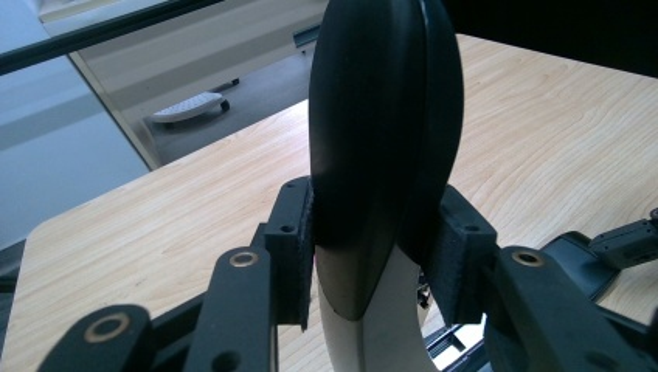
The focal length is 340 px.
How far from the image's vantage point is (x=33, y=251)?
1.378 ft

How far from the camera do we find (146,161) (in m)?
1.397

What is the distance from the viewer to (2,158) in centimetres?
110.8

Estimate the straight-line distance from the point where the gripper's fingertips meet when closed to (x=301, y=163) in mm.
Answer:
342

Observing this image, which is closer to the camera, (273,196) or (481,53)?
(273,196)

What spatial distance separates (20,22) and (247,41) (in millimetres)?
766

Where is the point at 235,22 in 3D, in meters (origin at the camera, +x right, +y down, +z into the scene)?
(-0.405, -0.700, 1.436)

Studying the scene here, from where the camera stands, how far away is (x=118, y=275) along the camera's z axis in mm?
365

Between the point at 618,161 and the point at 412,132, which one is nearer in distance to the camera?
the point at 412,132

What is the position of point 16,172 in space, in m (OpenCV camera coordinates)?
(-1.075, -0.044, 1.147)

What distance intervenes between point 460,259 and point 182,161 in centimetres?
50.6

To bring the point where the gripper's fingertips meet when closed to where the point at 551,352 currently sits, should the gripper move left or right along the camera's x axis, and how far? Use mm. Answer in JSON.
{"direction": "right", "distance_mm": 22}

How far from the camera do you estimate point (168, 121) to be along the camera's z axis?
1.825 meters

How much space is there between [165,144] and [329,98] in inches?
74.81

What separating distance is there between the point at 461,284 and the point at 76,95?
4.720ft

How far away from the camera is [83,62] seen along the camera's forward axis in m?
1.152

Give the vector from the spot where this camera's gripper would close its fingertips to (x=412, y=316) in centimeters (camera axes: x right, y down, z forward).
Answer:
(1.3, 2.9, -2.1)

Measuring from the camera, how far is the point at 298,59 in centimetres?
230.0

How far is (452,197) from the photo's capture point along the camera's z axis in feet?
0.292

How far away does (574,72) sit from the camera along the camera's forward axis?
49.1 centimetres

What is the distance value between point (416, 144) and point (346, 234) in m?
0.029

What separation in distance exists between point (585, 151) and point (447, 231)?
0.391 metres

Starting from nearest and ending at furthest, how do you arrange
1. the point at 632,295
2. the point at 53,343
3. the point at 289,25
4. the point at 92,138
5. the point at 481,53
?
the point at 632,295, the point at 53,343, the point at 481,53, the point at 92,138, the point at 289,25

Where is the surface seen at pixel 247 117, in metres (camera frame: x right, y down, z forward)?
(-0.444, -0.371, 1.820)

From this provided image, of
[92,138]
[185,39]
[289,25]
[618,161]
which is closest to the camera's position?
[618,161]

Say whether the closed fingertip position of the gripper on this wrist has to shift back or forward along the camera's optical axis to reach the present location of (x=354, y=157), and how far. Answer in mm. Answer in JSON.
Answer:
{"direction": "back", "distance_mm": 36}

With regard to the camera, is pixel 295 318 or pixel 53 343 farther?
pixel 53 343
